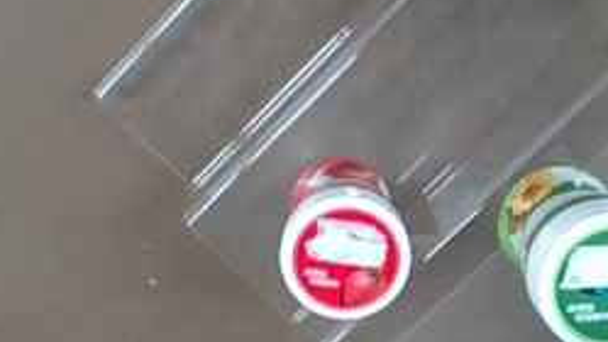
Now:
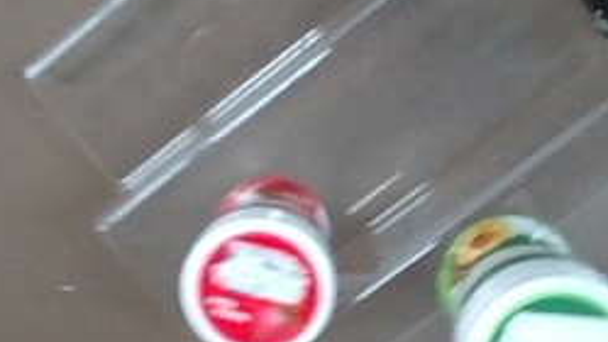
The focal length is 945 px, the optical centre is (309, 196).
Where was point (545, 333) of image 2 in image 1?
[602, 261]
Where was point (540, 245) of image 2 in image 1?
[585, 188]
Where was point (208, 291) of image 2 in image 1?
[304, 265]
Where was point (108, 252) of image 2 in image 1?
[192, 245]
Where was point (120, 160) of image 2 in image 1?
[189, 160]
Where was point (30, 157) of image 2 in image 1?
[105, 168]
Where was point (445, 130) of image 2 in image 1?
[477, 96]
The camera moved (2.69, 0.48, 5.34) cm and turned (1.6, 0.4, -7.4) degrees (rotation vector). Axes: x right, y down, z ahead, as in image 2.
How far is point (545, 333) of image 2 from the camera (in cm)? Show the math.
Same point in image 1: (602, 261)
Lens distortion: small
With the camera's turn undone = (602, 261) rotated by (-1.6, -0.4, 7.4) degrees = (583, 324)
Shift in x = 583 − 545 = 38 px
Pixels from centre = 583 − 309 = 274 px
Depth = (focal length × move right − pixels from centre × move ahead) / shift = (945 × 2.69 − 274 × 5.34) / 38 = (2542.05 − 1463.16) / 38 = 1078.89 / 38 = 28.4 cm
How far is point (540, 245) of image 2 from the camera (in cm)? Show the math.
Same point in image 1: (585, 188)
Lens distortion: small
With the camera's turn undone = (585, 188) rotated by (-1.6, -0.4, 7.4) degrees = (575, 249)
Shift in x = 575 − 540 = 35 px
Pixels from centre = 575 − 309 = 266 px
Depth = (focal length × move right − pixels from centre × move ahead) / shift = (945 × 2.69 − 266 × 5.34) / 35 = (2542.05 − 1420.44) / 35 = 1121.61 / 35 = 32.0 cm
